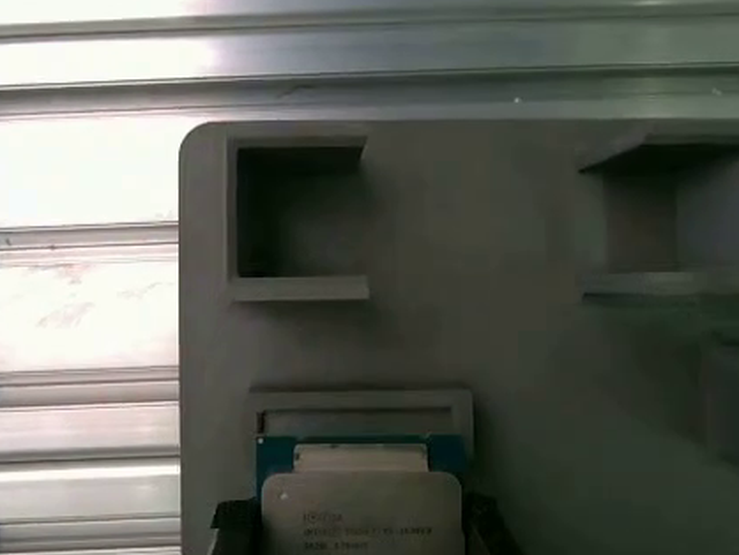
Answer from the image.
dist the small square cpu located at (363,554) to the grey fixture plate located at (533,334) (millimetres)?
77
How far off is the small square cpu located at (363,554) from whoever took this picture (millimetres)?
148
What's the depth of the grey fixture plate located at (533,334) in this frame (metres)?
0.194
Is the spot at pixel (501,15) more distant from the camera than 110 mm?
yep
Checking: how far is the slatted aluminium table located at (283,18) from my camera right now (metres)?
0.195
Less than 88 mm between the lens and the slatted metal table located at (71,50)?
nope
